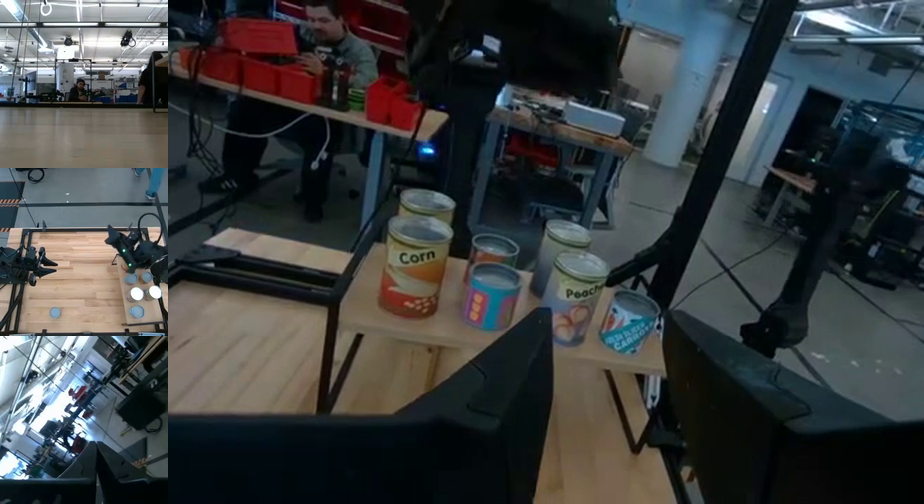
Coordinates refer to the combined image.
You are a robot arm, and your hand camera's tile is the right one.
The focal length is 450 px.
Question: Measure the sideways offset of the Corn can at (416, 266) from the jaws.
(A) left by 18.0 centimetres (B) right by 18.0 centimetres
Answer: A

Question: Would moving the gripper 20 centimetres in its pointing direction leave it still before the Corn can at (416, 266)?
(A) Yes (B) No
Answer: A

